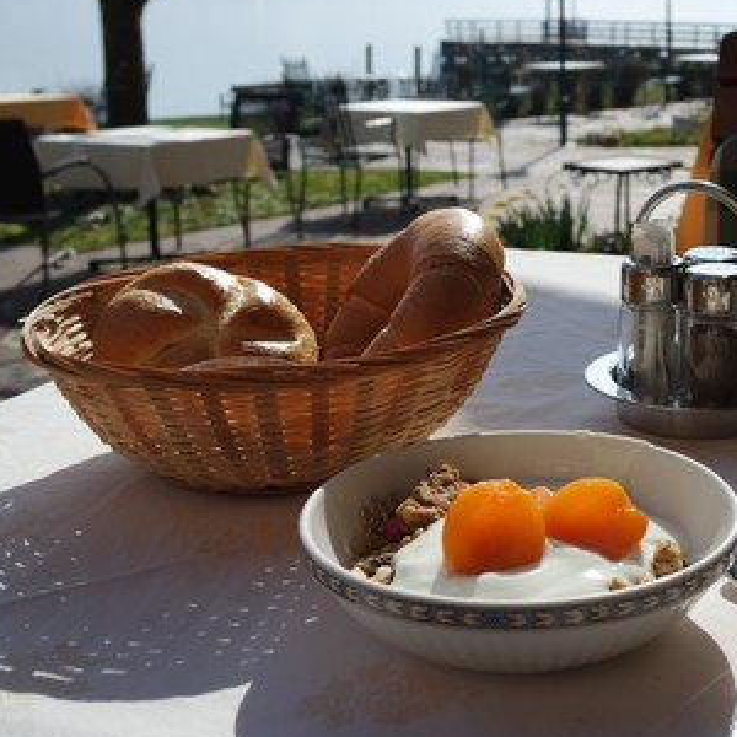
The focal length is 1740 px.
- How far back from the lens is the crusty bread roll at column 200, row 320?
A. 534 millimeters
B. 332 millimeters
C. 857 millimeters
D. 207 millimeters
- C. 857 millimeters
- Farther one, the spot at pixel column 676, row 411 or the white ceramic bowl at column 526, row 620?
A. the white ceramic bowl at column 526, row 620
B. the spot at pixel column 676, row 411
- B. the spot at pixel column 676, row 411
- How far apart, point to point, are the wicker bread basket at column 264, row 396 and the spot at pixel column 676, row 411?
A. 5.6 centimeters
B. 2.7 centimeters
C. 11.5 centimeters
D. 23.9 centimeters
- D. 23.9 centimeters
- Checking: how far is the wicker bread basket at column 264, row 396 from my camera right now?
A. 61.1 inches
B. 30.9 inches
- B. 30.9 inches
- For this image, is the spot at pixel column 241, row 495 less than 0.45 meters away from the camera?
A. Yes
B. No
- B. No
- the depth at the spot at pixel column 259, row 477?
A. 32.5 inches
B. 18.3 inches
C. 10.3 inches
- A. 32.5 inches
